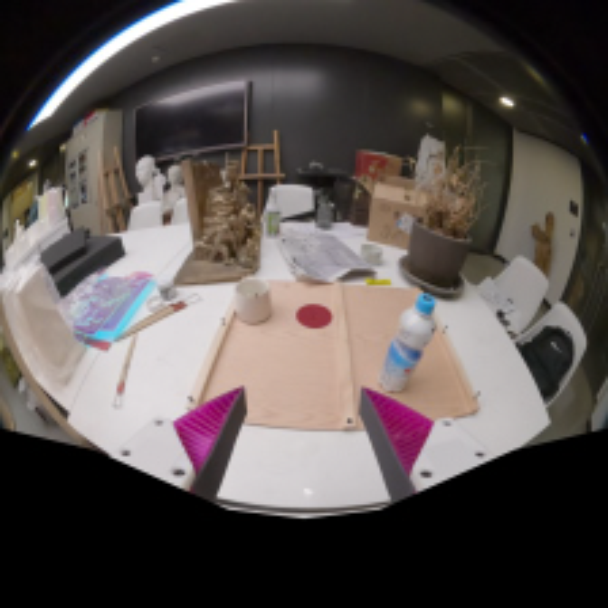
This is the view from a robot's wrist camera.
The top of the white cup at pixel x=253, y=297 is 79 mm above the table.
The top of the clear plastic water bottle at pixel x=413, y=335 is 202 mm above the table.
